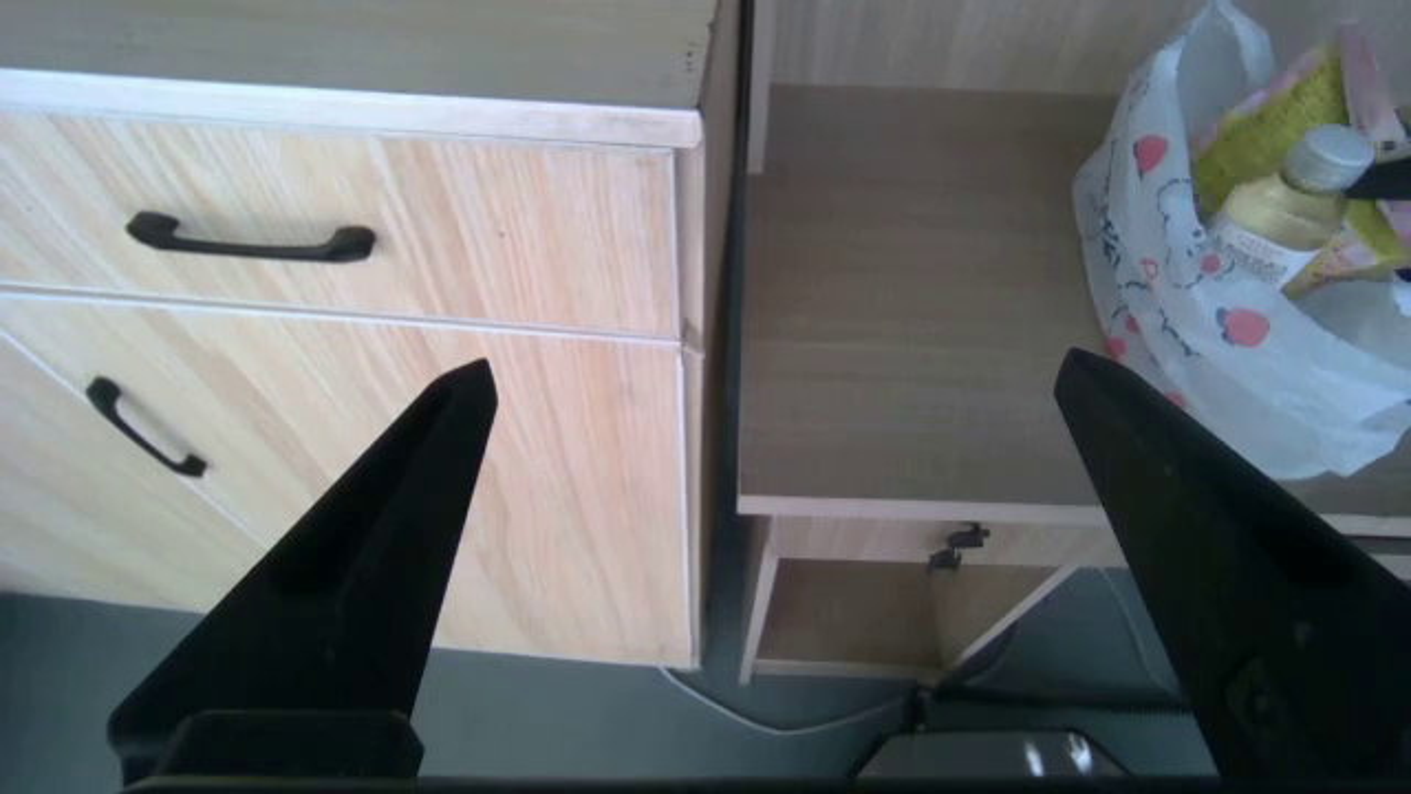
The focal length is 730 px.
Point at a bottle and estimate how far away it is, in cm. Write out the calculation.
Position in the image: (1275, 223)
Opposite edges: (1270, 175), (1333, 237)
Apparent size = √((1333 - 1270)² + (237 - 175)²) = 88 px
Physical size ≈ 5.4 cm
Depth = focal length × physical size / apparent size = 730 × 5.4 / 88 = 44.8 cm
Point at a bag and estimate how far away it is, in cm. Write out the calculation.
Position in the image: (1290, 393)
Opposite edges: (1137, 73), (1308, 474)
Apparent size = √((1308 - 1137)² + (474 - 73)²) = 436 px
Physical size ≈ 29.5 cm
Depth = focal length × physical size / apparent size = 730 × 29.5 / 436 = 49.4 cm
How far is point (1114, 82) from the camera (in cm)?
73.5
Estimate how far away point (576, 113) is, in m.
0.298
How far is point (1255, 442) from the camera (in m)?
0.473
